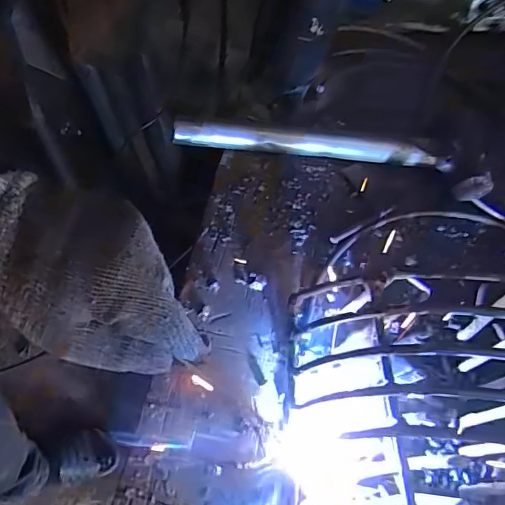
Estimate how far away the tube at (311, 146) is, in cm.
38.3
